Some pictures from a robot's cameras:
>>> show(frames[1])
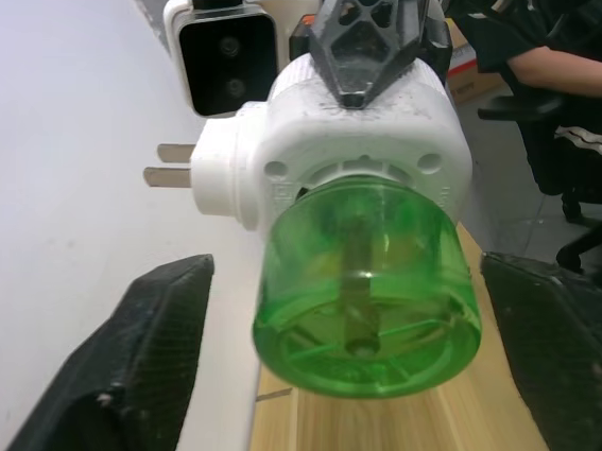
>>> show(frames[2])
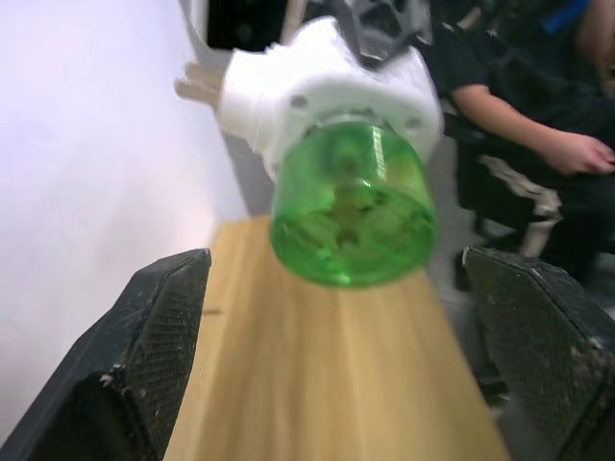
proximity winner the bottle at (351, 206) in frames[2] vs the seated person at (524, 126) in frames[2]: the bottle
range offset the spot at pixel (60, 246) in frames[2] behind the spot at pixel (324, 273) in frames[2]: 7.6 inches
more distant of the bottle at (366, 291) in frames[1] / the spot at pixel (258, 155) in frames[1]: the spot at pixel (258, 155) in frames[1]
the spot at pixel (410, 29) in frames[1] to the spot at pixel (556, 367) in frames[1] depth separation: 1.6 inches
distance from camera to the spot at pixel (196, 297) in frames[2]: 3.6 inches
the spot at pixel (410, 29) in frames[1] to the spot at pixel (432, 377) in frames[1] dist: 3.5 inches
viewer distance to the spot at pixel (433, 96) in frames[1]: 4.0 inches
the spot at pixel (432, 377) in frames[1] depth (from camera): 3.7 inches
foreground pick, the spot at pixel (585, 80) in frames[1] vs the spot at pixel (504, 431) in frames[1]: the spot at pixel (504, 431) in frames[1]
